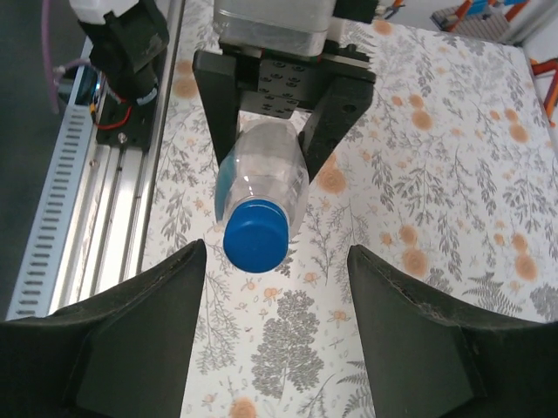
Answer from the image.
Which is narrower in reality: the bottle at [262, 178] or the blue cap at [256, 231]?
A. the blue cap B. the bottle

A

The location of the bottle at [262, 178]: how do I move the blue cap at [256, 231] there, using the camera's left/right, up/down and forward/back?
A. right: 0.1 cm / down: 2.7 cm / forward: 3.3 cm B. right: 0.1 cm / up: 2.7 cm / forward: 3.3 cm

B

